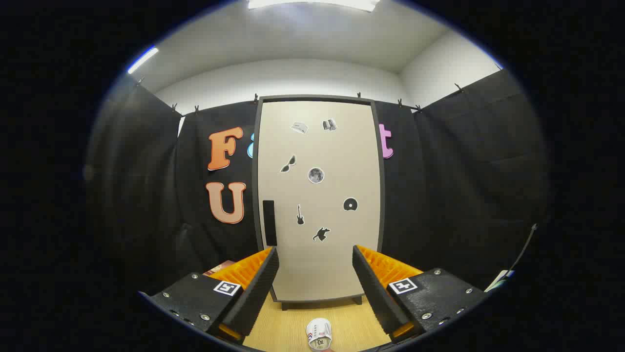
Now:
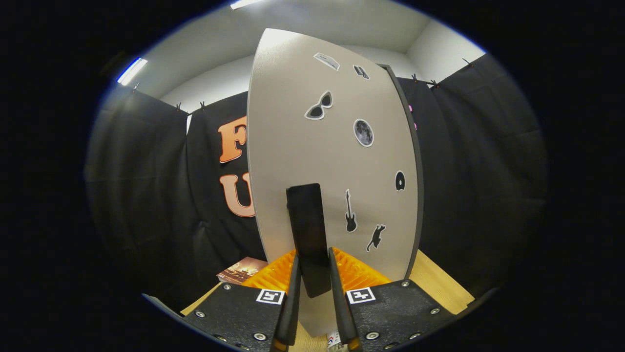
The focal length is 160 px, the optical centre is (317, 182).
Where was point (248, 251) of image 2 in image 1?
[227, 255]
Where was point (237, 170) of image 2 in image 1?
[224, 179]
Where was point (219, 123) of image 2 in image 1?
[211, 131]
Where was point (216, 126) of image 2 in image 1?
[207, 133]
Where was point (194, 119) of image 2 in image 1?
[186, 122]
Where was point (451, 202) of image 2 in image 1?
[414, 219]
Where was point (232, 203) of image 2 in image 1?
[216, 209]
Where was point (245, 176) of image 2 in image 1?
[231, 185]
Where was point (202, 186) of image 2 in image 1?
[188, 189]
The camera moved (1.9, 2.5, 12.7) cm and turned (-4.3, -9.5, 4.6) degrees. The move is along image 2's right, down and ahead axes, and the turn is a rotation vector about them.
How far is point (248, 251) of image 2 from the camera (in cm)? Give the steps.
Same point in image 1: (227, 255)
Lens distortion: too large to triangulate
Depth ≈ 86.1 cm
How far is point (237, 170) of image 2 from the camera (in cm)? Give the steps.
Same point in image 1: (224, 179)
Lens distortion: too large to triangulate
Depth ≈ 84.4 cm
